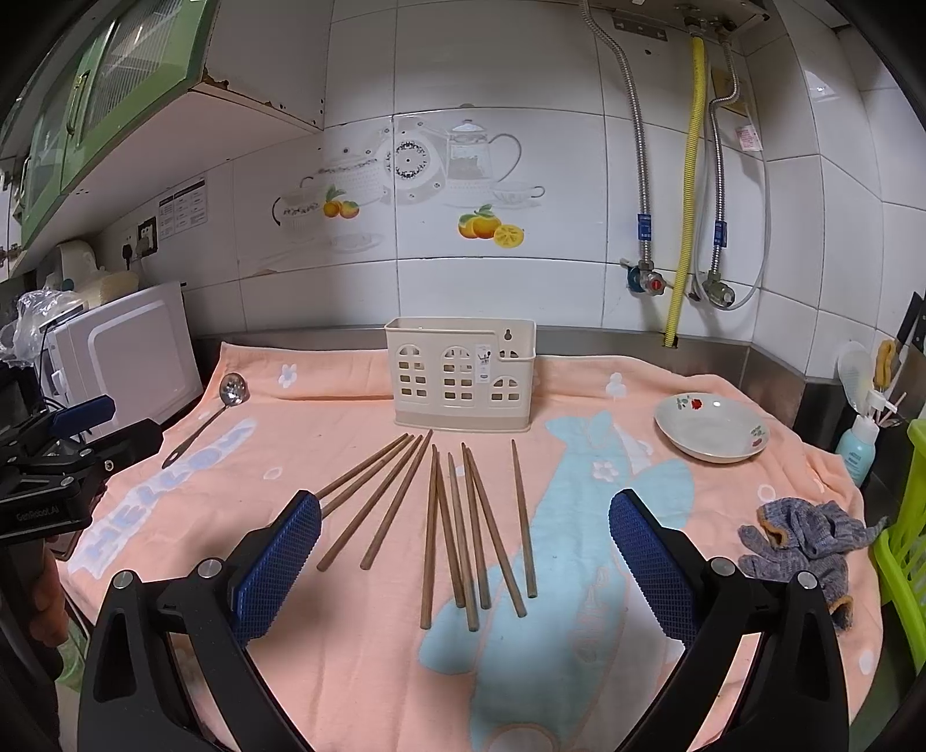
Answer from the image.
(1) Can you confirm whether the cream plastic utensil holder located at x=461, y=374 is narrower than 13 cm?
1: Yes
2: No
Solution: 2: No
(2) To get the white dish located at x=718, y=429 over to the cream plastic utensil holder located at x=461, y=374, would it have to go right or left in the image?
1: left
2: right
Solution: 1: left
